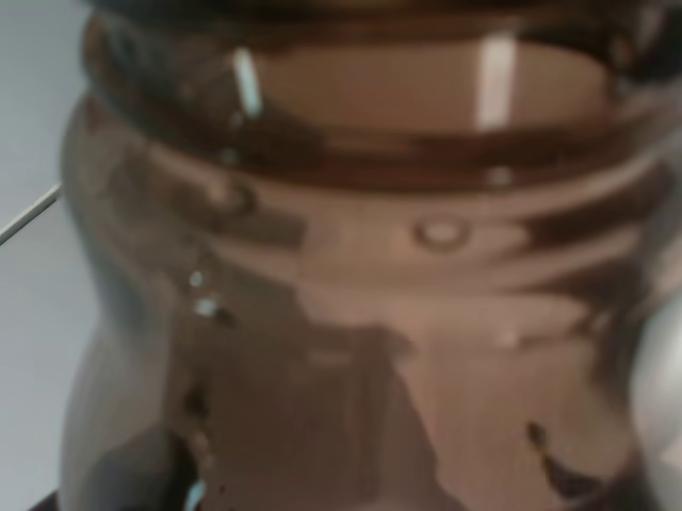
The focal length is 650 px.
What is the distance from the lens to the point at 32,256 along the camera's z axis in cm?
40.9

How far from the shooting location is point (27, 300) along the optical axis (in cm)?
40.3

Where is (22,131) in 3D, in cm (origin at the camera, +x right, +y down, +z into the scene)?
(-20.8, -7.9, 43.0)

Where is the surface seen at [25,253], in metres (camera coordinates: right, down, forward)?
(-0.196, 0.001, 0.408)

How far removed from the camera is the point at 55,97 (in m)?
0.44

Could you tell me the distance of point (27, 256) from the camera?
1.338 ft

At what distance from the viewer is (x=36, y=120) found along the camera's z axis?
0.43 m

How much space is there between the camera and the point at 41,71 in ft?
1.45

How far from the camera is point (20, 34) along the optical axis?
0.44 metres

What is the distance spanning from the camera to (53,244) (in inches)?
16.34

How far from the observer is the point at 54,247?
415 millimetres
